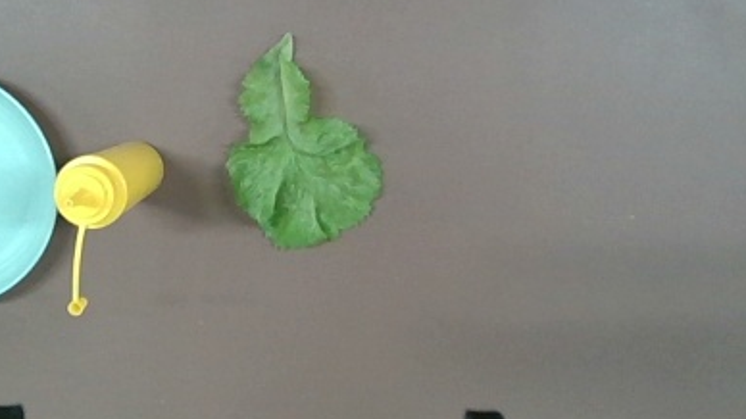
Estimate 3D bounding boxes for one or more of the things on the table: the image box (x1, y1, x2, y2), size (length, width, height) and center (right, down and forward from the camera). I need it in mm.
yellow squeeze bottle: [54, 142, 163, 317], [99, 44, 154], [-179, 2, 530] mm
green leaf: [227, 35, 383, 248], [152, 108, 21], [-66, -44, 597] mm

